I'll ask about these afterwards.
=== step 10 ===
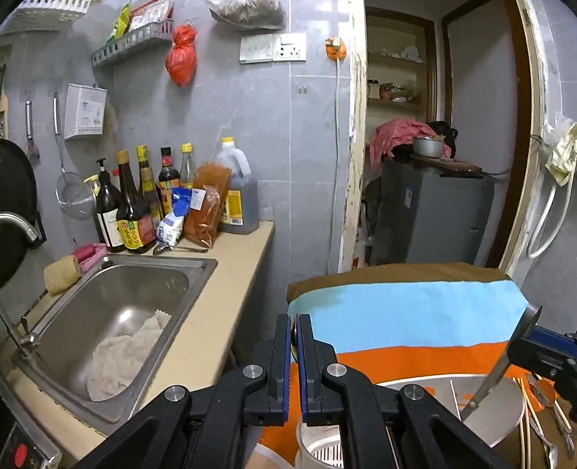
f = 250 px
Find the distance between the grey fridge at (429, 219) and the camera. 40.7 inches
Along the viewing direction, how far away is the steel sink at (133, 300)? 21.6 inches
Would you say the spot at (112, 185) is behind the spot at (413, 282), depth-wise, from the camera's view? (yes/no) Yes
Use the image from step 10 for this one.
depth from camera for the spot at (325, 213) 28.1 inches
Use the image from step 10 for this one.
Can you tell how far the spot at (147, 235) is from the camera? 22.5 inches
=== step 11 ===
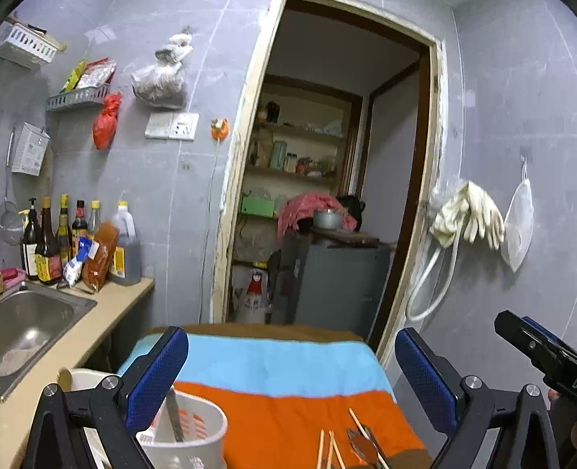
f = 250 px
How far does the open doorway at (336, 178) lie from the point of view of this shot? 82.9 inches
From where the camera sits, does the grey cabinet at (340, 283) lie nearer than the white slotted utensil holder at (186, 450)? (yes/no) No
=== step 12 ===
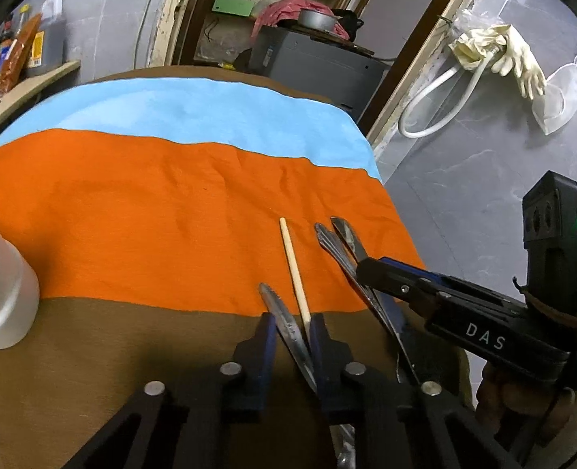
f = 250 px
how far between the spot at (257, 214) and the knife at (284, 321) 3.1 inches
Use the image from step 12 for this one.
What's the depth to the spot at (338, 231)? 7.7 inches
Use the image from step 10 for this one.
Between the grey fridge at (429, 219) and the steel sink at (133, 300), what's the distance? 47.2 inches
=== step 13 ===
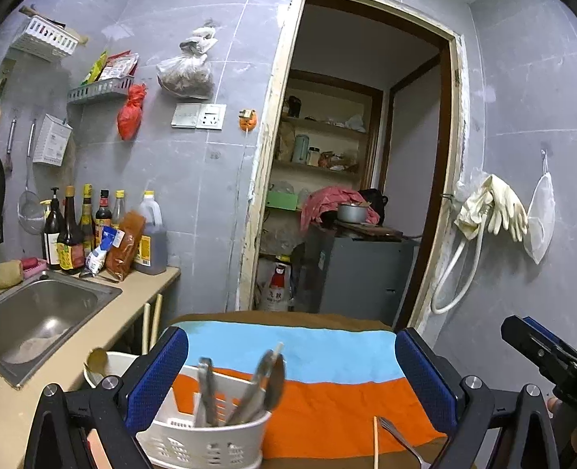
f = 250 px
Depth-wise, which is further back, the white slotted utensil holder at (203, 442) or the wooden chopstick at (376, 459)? The wooden chopstick
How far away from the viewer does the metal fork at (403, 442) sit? 9.2 inches
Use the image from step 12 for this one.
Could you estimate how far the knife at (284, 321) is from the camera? 4.8 inches
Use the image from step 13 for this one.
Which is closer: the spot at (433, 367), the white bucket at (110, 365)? The spot at (433, 367)
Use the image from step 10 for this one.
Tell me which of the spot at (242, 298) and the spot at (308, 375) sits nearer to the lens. The spot at (308, 375)
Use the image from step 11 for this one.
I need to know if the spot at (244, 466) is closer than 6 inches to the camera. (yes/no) No
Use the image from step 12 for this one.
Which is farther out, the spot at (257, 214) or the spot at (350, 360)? The spot at (257, 214)
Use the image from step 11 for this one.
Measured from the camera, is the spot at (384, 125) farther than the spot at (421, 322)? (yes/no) Yes
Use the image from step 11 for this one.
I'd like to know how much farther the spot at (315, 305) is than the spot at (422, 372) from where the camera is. 45.5 inches
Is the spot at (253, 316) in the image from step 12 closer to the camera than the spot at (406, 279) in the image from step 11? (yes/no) Yes
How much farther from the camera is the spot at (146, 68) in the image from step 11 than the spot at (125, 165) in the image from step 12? 15.5 inches
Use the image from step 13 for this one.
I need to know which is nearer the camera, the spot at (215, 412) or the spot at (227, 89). The spot at (215, 412)
